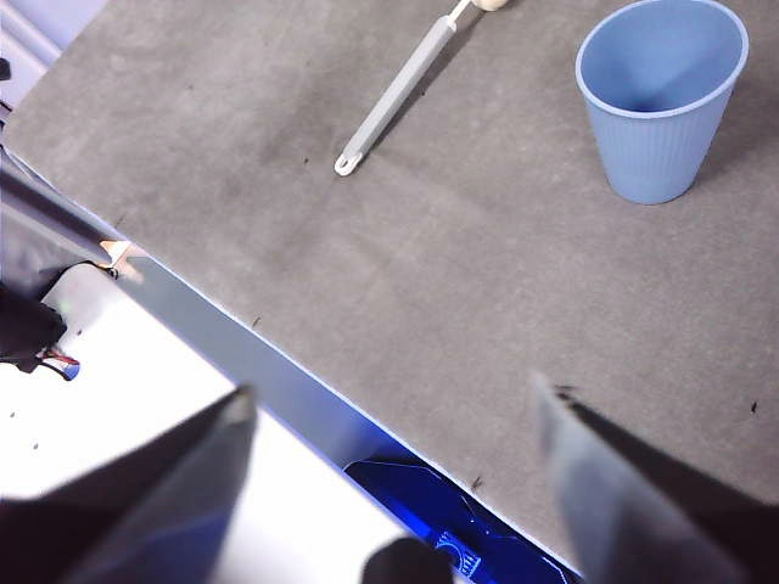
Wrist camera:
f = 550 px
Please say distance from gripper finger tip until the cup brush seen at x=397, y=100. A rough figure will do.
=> That's about 15 inches.
